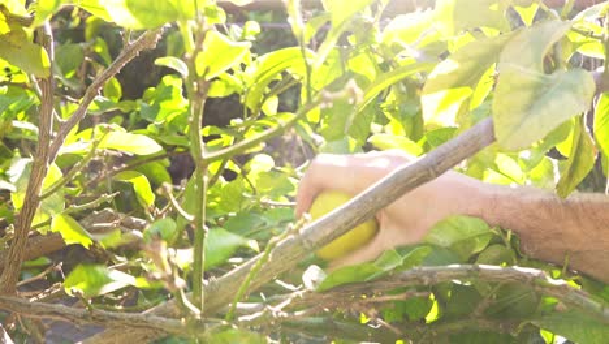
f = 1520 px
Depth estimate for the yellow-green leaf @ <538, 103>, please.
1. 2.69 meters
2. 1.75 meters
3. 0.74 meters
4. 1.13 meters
4.

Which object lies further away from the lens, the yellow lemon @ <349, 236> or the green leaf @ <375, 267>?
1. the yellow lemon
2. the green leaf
1.

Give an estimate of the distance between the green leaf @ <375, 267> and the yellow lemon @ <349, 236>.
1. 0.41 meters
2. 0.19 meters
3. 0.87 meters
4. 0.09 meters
2.

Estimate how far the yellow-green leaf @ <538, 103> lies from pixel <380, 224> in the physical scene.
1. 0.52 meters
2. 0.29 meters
2.

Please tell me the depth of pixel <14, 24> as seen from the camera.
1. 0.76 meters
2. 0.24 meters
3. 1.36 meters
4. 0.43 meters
3.

